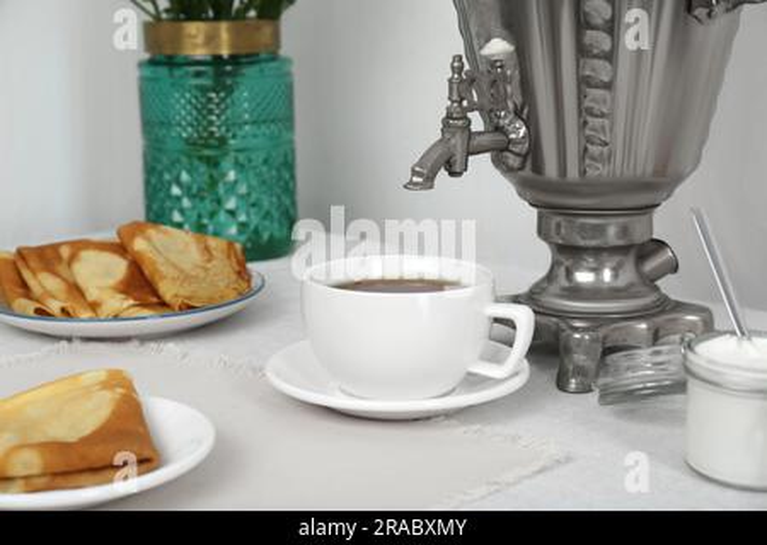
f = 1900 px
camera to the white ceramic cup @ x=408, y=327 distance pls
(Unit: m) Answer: 1.024 m
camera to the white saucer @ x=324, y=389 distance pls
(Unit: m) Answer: 1.071 m
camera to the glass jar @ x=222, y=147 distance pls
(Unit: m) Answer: 1.492 m
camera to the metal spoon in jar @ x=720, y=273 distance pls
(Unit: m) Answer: 1.013 m
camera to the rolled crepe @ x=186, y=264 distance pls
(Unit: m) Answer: 1.287 m
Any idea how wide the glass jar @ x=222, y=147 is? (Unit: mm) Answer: 121 mm
